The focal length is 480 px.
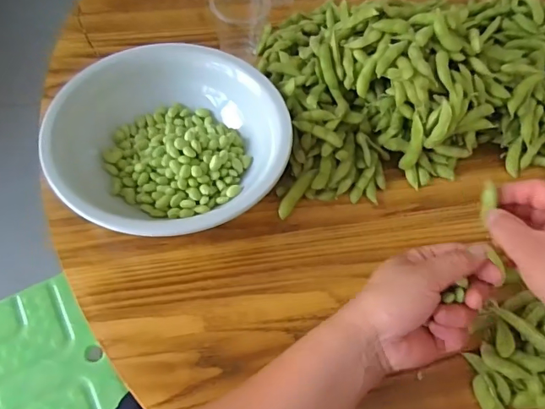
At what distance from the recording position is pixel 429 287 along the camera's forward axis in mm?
337

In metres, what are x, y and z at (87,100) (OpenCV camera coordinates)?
(-0.178, -0.100, 0.459)

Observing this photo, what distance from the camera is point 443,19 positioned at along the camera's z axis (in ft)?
1.550

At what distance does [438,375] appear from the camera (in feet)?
1.313

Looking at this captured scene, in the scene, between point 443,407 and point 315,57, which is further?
point 315,57

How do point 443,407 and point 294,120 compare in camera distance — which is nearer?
point 443,407

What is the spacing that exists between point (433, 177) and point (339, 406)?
27.4cm

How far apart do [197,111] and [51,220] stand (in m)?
0.186

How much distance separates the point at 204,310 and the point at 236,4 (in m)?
0.344

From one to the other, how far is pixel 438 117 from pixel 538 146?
13.5 cm

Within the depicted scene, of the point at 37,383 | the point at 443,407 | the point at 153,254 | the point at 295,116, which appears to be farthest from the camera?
the point at 37,383

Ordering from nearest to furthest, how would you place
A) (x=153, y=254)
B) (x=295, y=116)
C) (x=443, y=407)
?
(x=443, y=407), (x=153, y=254), (x=295, y=116)

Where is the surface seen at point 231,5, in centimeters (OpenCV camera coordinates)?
(-4.6, -22.6, 54.3)

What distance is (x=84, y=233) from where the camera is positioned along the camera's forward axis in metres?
0.467

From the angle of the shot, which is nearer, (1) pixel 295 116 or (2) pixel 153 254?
(2) pixel 153 254

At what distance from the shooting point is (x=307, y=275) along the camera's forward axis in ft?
1.453

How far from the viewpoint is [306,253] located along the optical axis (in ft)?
1.496

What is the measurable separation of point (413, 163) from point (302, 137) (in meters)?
0.120

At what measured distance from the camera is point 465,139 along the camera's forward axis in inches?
20.11

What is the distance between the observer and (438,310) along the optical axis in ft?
1.144

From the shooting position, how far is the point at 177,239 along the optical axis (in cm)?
44.8

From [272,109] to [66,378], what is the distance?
0.452m

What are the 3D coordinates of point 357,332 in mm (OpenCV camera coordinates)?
(60, 90, 340)
